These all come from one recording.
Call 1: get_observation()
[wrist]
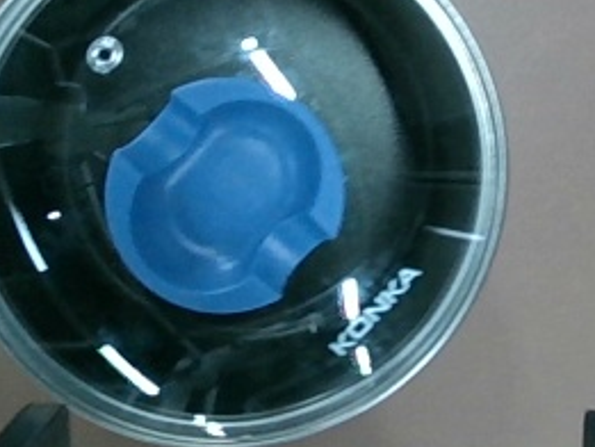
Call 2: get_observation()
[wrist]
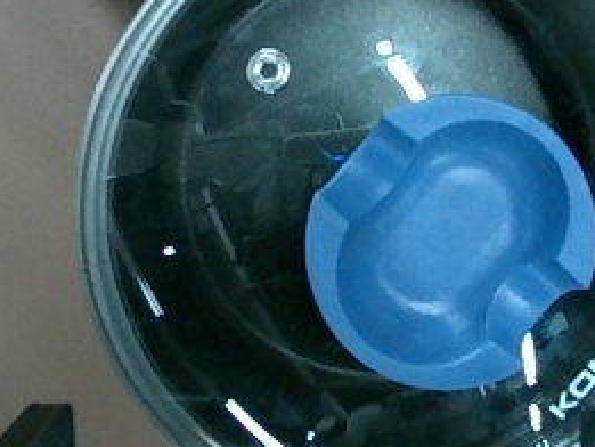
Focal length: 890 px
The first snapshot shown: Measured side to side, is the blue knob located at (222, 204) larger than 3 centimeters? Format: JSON {"value": true}
